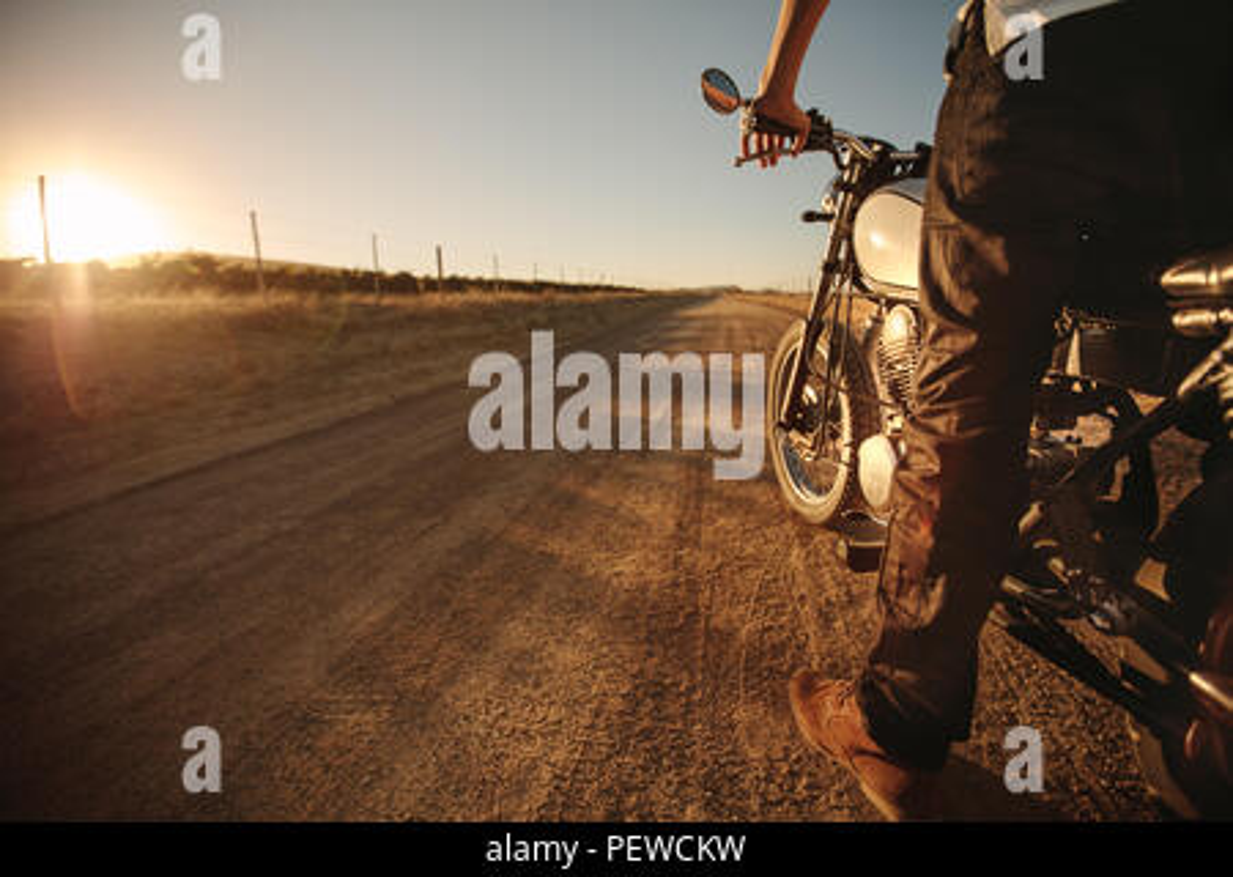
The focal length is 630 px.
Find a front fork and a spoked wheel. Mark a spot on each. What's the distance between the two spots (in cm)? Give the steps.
Front fork: at (817, 327), depth ≈ 158.9 cm
Spoked wheel: at (823, 434), depth ≈ 152.3 cm
Difference across the image ≈ 27.1 cm
Depth difference = 158.9 - 152.3 = 6.6 cm
Straight-line distance = √(difference across the image² + depth difference²) = √(27.1² + 6.6²) = 27.9 cm
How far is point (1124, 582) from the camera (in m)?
0.870
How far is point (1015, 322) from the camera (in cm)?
80.6
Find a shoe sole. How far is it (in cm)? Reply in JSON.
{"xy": [850, 768], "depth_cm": 93.6}
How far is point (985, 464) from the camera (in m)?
0.831
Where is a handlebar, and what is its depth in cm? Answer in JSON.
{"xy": [823, 138], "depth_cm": 147.5}
